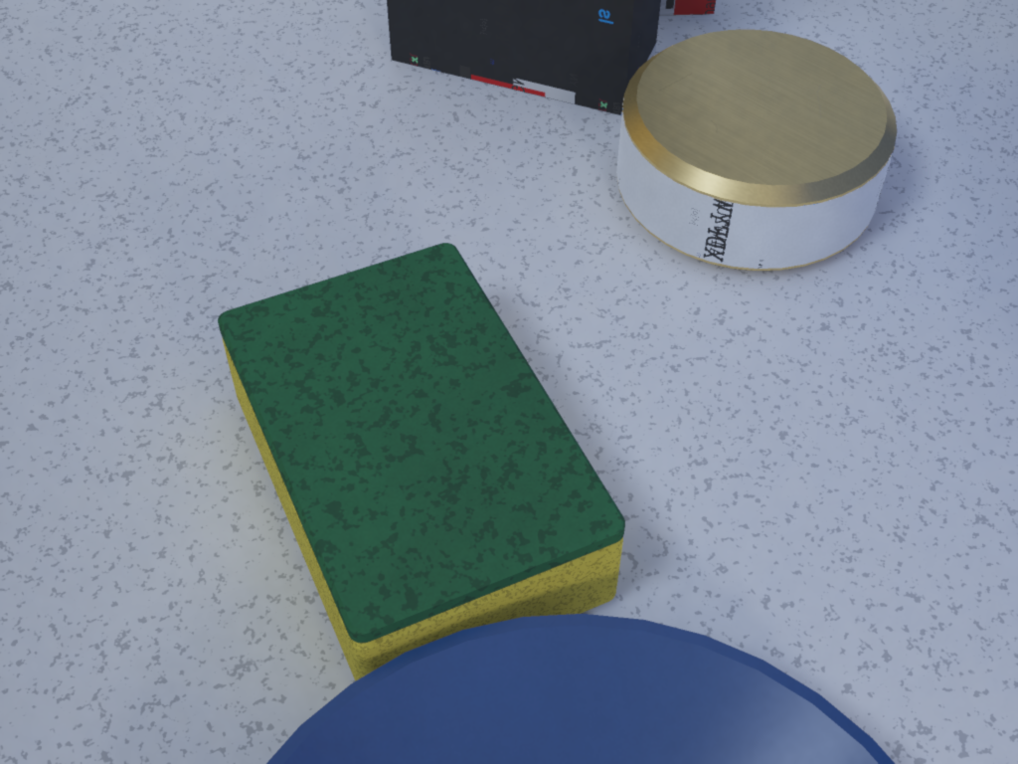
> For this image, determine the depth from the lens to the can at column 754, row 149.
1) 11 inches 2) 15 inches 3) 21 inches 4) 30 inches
2
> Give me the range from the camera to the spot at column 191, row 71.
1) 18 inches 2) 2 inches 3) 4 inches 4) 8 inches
1
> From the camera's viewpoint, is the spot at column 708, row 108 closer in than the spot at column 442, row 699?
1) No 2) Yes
1
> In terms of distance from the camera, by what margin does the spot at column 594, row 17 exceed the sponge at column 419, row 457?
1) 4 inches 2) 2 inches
1
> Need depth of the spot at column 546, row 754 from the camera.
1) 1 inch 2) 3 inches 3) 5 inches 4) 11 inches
4
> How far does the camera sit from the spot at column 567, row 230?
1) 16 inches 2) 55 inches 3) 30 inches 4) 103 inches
1
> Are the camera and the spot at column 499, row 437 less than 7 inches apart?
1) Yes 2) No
2
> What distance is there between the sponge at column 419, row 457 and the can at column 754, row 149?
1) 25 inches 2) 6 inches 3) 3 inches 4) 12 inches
2
